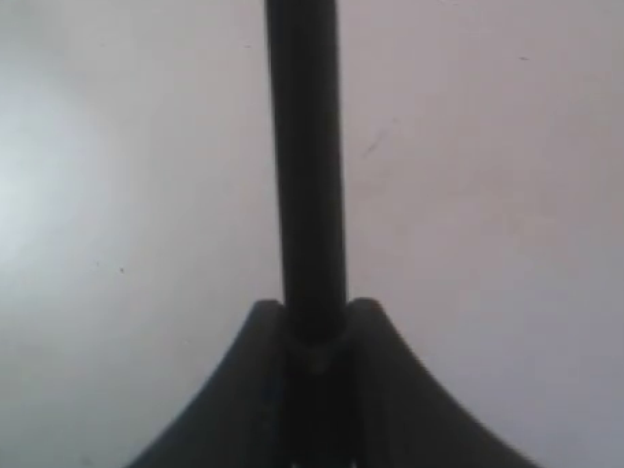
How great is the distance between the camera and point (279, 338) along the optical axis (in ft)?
0.341

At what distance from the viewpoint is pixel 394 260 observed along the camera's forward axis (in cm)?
42.1

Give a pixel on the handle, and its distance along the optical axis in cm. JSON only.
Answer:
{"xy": [303, 121], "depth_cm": 8.8}

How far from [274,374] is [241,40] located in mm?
613

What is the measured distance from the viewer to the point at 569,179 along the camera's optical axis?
41.6cm

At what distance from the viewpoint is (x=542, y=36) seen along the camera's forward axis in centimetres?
51.5

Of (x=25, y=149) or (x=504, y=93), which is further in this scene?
(x=25, y=149)

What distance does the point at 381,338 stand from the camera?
101 mm

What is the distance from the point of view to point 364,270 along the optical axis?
0.424 m

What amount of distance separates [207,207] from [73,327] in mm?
126

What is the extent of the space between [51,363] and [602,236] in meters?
0.357

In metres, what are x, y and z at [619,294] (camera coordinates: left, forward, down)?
(-0.159, 0.358, 0.031)

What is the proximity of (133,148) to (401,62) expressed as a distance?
249mm

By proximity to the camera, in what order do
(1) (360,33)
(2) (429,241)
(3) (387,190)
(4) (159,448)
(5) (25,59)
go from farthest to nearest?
1. (5) (25,59)
2. (1) (360,33)
3. (3) (387,190)
4. (2) (429,241)
5. (4) (159,448)

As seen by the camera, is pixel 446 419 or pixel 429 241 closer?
pixel 446 419

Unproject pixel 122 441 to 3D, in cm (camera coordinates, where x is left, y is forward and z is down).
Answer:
(10.9, 40.3, 11.9)

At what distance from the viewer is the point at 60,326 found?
0.482 metres

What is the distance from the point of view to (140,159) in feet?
1.921
